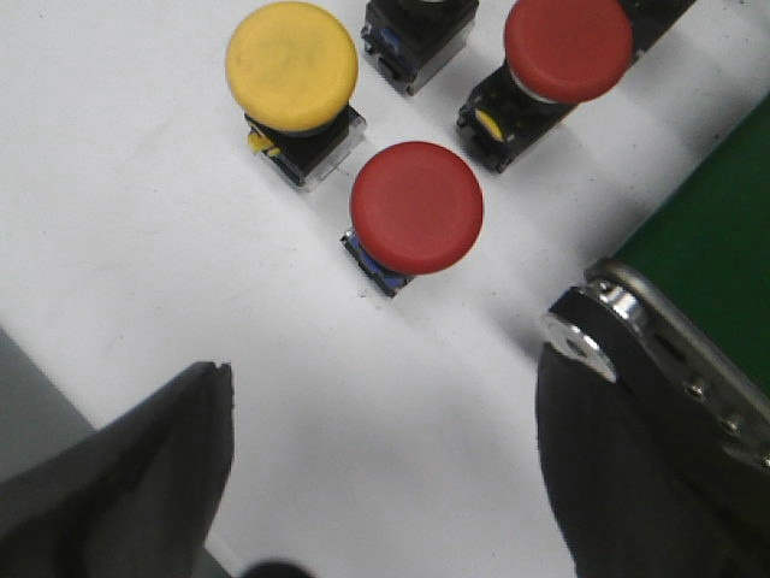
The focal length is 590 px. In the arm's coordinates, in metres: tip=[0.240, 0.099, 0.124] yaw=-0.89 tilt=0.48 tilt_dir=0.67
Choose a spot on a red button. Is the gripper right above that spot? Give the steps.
Red button: at (415, 199)
Going straight down, the gripper lands at: (374, 385)
Offset right in the image ~ 0.010 m
Offset up in the image ~ 0.058 m
Image right, in the arm's axes = (cos(yaw), sin(yaw)) = (cos(-0.89), sin(-0.89)) = (0.629, -0.777)
Image up, in the arm's axes = (-sin(yaw), cos(yaw)) = (0.777, 0.629)
Move = offset right * image right + offset up * image up = 0.010 * (0.629, -0.777) + 0.058 * (0.777, 0.629) = (0.051, 0.029) m
New position = tip + move = (0.240, 0.099) + (0.051, 0.029) = (0.291, 0.128) m
Distance to move = sqrt(0.051**2 + 0.029**2) = 0.059 m
Lined up (within 0.02 m)? 0.059 >= 0.02, so no
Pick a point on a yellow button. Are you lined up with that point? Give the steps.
Yellow button: at (292, 60)
Going straight down, the gripper lands at: (374, 385)
Offset right in the image ~ -0.027 m
Offset up in the image ~ 0.097 m
Image right, in the arm's axes = (cos(yaw), sin(yaw)) = (cos(-0.89), sin(-0.89)) = (0.629, -0.777)
Image up, in the arm's axes = (-sin(yaw), cos(yaw)) = (0.777, 0.629)
Move = offset right * image right + offset up * image up = -0.027 * (0.629, -0.777) + 0.097 * (0.777, 0.629) = (0.058, 0.082) m
New position = tip + move = (0.240, 0.099) + (0.058, 0.082) = (0.298, 0.181) m
Distance to move = sqrt(0.058**2 + 0.082**2) = 0.100 m
Lined up (within 0.02 m)? 0.100 >= 0.02, so no
